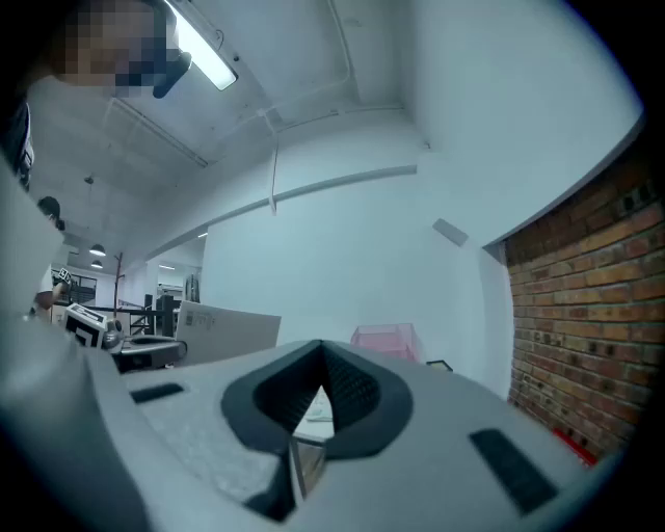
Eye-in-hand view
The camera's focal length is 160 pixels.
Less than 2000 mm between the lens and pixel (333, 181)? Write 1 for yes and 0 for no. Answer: 1
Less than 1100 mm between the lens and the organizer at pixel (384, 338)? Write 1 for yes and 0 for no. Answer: 1
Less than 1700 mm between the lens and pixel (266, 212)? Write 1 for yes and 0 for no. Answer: 1
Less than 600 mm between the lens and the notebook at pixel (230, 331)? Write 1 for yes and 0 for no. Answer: 1
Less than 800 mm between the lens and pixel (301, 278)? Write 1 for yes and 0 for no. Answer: 0
